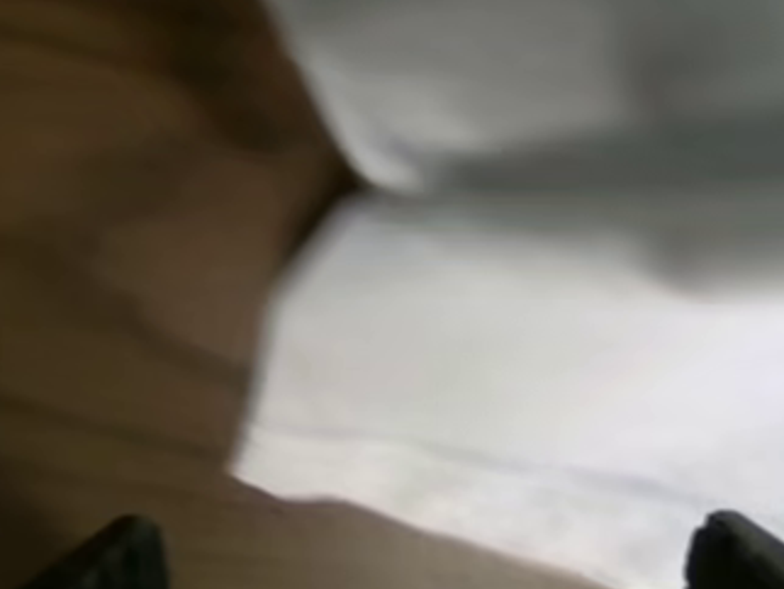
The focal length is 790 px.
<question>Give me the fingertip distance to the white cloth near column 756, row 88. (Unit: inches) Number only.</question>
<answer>3.5</answer>
